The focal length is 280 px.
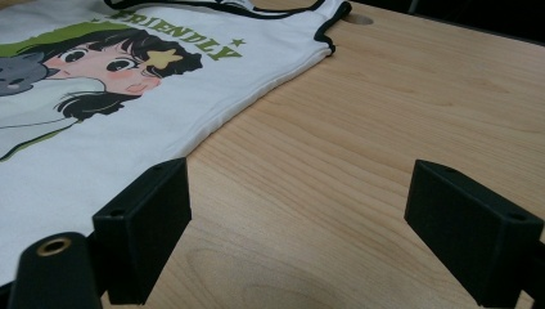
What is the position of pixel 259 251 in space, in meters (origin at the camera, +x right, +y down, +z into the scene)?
(-0.006, 0.045, 0.130)

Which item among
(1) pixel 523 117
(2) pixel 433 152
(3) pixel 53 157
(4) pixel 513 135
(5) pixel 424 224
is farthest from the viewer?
(1) pixel 523 117

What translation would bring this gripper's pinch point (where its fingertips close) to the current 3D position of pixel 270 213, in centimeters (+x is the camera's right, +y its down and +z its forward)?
(-1.0, 2.4, 3.3)

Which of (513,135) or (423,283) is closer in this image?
(423,283)

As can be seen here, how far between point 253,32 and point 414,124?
0.656 ft

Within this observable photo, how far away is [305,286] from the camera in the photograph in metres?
0.12

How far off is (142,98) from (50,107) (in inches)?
2.32

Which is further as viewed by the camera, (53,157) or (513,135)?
(513,135)

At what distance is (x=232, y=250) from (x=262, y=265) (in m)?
0.02

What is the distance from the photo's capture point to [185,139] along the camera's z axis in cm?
17.4

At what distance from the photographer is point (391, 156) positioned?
7.30 inches

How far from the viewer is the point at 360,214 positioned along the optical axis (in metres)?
0.15

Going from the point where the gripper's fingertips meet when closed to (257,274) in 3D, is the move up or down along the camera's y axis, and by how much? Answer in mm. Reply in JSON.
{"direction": "down", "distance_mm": 46}

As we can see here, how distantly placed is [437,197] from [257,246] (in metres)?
0.08

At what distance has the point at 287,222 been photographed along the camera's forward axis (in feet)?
0.47

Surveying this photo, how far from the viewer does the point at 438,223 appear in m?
0.08

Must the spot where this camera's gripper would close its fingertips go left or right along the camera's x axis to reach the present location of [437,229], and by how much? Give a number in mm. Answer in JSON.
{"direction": "right", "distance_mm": 41}

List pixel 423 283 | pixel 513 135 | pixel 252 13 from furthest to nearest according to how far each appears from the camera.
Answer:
pixel 252 13 > pixel 513 135 > pixel 423 283

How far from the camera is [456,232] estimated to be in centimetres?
7.6

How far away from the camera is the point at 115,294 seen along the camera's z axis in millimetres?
66

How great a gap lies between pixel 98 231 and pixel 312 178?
0.12 m

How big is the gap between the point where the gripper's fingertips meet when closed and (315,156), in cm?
7.0

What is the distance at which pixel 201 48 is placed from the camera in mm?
276

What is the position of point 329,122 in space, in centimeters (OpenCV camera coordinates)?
(4.3, -2.3, 20.7)

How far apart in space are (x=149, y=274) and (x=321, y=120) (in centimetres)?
16.5

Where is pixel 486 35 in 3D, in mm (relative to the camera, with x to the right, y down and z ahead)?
(301, -166, 388)

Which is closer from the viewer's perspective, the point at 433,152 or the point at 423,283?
the point at 423,283
